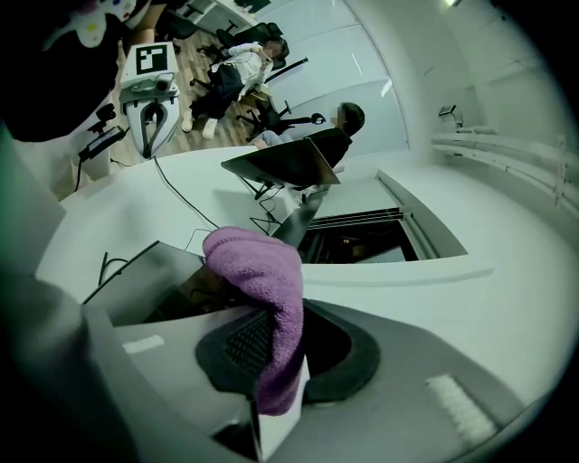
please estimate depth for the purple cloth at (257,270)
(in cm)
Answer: It's roughly 9.5 cm from the lens.
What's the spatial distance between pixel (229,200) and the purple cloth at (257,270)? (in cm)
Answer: ~64.6 cm
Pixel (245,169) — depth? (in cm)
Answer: Approximately 52.1 cm.
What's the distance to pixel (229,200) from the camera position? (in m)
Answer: Its depth is about 0.651 m.
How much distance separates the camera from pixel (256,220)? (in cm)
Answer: I'd say 81.6 cm.
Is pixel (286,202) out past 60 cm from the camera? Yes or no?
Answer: yes
